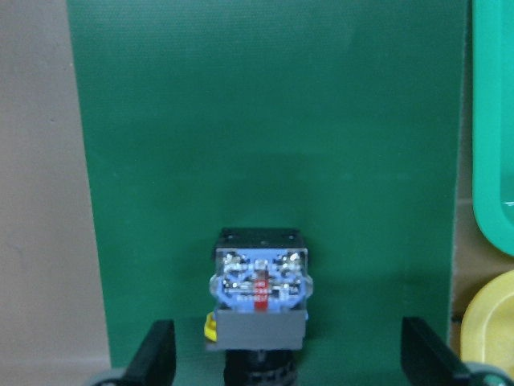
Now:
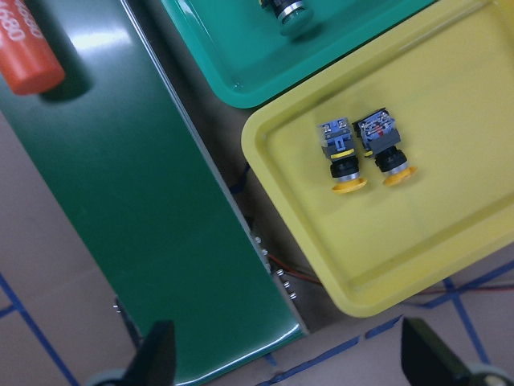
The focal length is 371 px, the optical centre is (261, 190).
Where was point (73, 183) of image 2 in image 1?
[156, 280]
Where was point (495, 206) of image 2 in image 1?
out of view
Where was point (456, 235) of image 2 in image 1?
out of view
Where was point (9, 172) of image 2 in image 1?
[14, 153]
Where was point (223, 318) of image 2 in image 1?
out of view
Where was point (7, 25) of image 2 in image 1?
out of view
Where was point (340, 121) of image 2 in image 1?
out of view
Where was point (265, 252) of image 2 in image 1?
out of view
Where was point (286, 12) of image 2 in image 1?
out of view
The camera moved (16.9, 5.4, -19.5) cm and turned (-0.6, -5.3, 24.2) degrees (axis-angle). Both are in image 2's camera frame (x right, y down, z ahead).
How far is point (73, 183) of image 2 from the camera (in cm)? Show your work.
In image 1: (156, 280)
Lens distortion: small
Corrected for the turn = (156, 280) rotated by (0.6, 5.3, -24.2) degrees = (235, 302)
Disparity in x = 235 - 73 = 162 px
Pixels from centre = 235 - 261 = -26 px
Depth = (focal length * move right - pixels from centre * move ahead) / disparity = (371 * 16.9 - (-26) * (-19.5)) / 162 = (6269.9 - 507) / 162 = 5762.9 / 162 = 35.6 cm
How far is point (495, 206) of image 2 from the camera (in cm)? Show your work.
In image 1: out of view, so can't triangulate
Estimated depth ~ 41.9 cm
